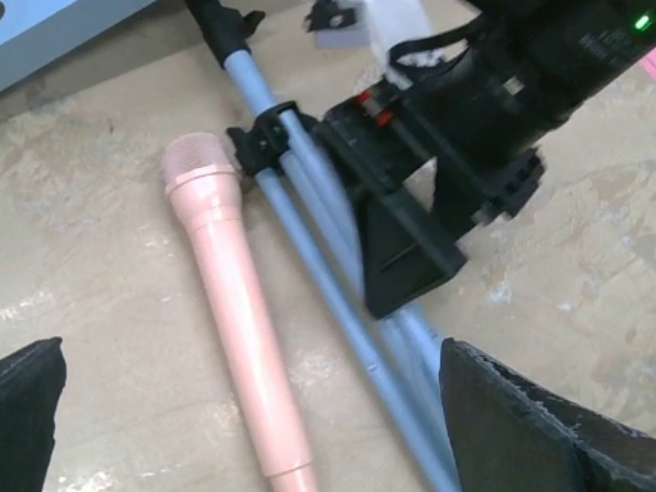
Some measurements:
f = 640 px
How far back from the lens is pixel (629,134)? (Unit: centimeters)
51.4 centimeters
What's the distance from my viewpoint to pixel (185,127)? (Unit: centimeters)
44.8 centimeters
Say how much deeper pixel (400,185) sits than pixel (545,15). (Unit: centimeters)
5.5 centimeters
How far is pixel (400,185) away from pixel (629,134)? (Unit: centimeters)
28.1 centimeters
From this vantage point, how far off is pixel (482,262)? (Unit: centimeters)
45.4 centimeters
